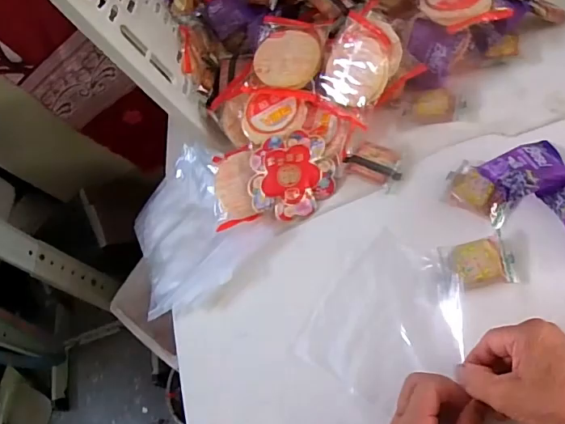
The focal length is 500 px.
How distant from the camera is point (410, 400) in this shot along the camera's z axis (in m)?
0.340

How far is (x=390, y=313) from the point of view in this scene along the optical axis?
433 millimetres

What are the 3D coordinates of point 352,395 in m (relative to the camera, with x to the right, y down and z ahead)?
(0.058, 0.161, 0.418)

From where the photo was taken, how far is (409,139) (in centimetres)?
50.1

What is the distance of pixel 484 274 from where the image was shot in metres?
0.387

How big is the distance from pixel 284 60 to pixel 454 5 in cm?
19.3

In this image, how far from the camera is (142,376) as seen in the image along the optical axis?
1163 mm

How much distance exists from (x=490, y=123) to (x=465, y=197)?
9.2 centimetres

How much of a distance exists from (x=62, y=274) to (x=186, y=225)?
0.470 metres

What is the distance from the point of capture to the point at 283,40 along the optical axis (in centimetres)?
56.1

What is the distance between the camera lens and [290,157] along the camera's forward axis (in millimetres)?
543

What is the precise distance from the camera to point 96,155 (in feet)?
3.471

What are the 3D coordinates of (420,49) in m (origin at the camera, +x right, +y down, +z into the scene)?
(0.138, -0.178, 0.505)

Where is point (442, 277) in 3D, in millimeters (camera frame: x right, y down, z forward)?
(138, 56, 414)

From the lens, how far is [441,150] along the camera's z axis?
0.478 meters

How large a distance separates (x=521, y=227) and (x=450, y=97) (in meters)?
0.168
